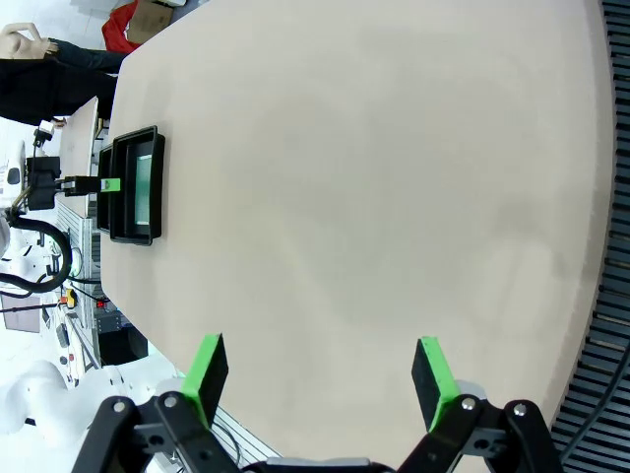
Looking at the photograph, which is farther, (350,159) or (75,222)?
(75,222)

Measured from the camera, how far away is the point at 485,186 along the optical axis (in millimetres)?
223

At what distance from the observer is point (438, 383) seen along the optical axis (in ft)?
0.324

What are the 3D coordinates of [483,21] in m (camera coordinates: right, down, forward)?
(0.127, -0.170, 0.207)

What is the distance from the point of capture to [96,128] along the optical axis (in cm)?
142.2

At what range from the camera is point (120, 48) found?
234.4cm

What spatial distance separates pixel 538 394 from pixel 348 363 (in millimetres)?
167

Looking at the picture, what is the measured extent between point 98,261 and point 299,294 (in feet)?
5.711

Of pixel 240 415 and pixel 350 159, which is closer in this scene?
pixel 350 159

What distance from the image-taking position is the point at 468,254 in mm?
235

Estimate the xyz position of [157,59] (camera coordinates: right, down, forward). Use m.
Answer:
(-0.299, -0.351, 0.555)

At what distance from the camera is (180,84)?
489mm

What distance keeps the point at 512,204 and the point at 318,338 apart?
210mm

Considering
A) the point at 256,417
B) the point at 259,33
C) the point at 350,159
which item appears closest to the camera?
the point at 350,159

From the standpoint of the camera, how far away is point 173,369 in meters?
0.807

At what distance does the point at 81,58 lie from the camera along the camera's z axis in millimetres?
2115

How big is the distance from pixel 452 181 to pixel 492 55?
0.102 metres
